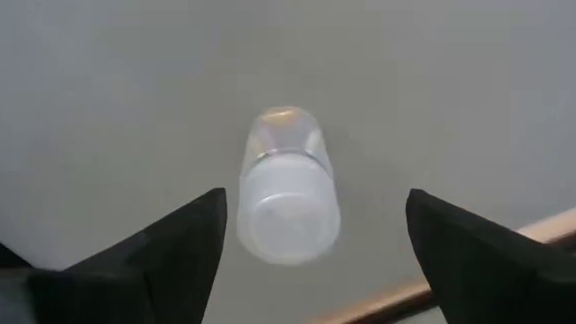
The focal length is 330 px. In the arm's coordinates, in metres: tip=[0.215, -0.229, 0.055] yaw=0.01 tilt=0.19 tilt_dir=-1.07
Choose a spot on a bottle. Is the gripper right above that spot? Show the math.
Bottle: at (288, 207)
Where the gripper would land: (317, 202)
Error right in the image ~ -0.011 m
Error up in the image ~ 0.006 m
Image right, in the arm's axes = (cos(yaw), sin(yaw)) = (cos(0.01), sin(0.01)) = (1.000, 0.010)
Image up, in the arm's axes = (-sin(yaw), cos(yaw)) = (-0.010, 1.000)
Move = error right * image right + error up * image up = -0.011 * (1.000, 0.010) + 0.006 * (-0.010, 1.000) = (-0.011, 0.006) m
Target = tip + move = (0.215, -0.229) + (-0.011, 0.006) = (0.204, -0.223) m
Distance to move = sqrt((-0.011)**2 + 0.006**2) = 0.013 m
Lined up (within 0.02 m)? 0.013 < 0.02, so yes
